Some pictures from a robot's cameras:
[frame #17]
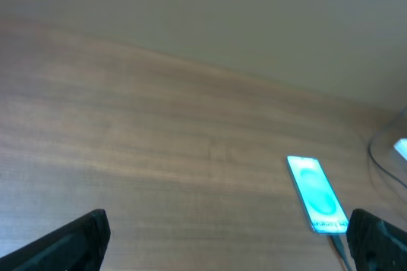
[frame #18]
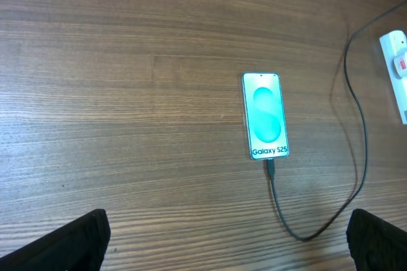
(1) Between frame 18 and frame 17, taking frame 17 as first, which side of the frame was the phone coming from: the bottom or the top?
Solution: the bottom
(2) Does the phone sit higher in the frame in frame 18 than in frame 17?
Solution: yes
